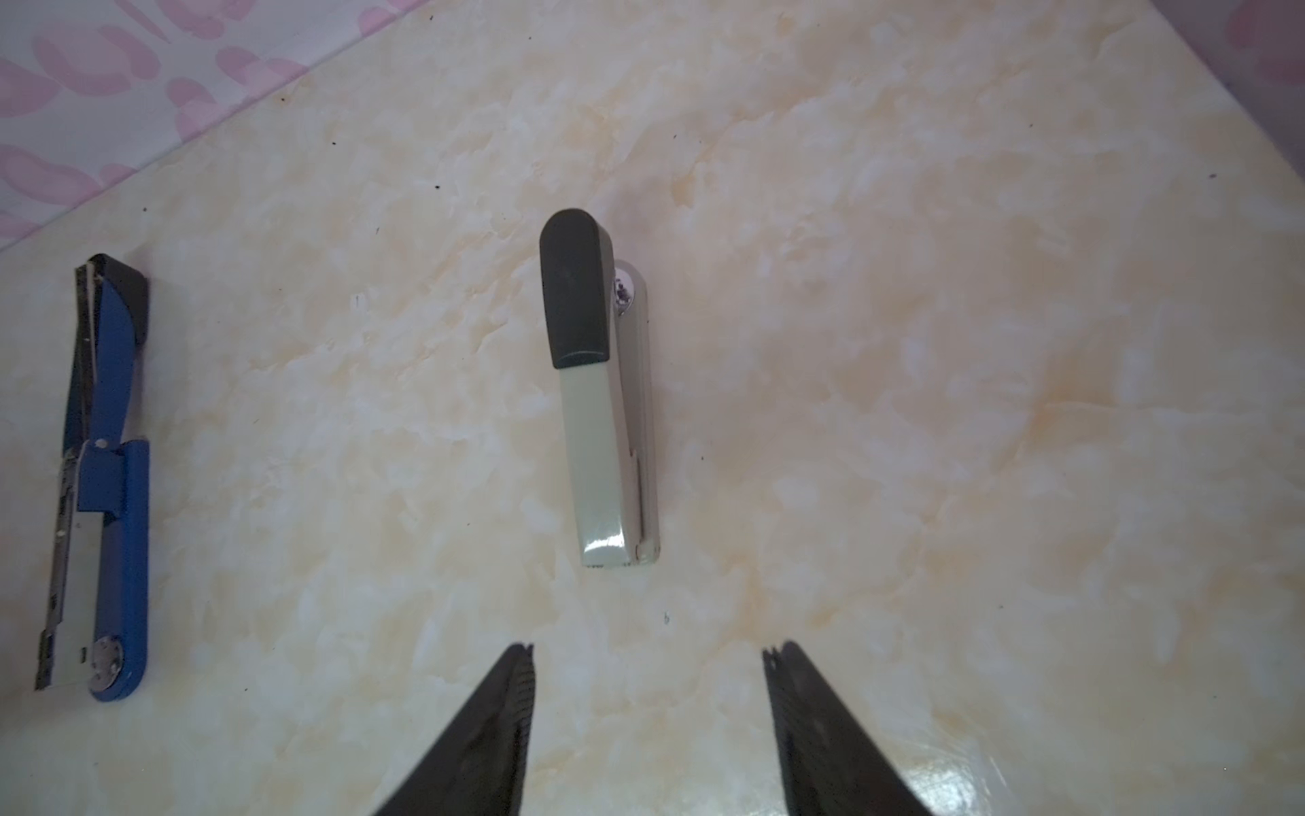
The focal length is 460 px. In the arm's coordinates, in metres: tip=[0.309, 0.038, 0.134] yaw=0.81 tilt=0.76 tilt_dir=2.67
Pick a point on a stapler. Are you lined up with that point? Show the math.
Stapler: at (111, 613)
Where the gripper would land if lowered straight down: (715, 595)
Gap right in the picture ≈ -0.372 m
Gap up in the picture ≈ -0.014 m
Picture right, in the arm's axes = (cos(yaw), sin(yaw)) = (cos(0.81), sin(0.81)) = (0.689, 0.724)
Picture up, in the arm's axes = (-sin(yaw), cos(yaw)) = (-0.724, 0.689)
Move = gap right × picture right + gap up × picture up = -0.372 × (0.689, 0.724) + (-0.014) × (-0.724, 0.689) = (-0.246, -0.279) m
New position = tip + move = (0.309, 0.038) + (-0.246, -0.279) = (0.063, -0.241) m
Distance to move = √((-0.246)² + (-0.279)²) = 0.372 m
Lined up (within 0.02 m)? 0.372 ≥ 0.02, so no
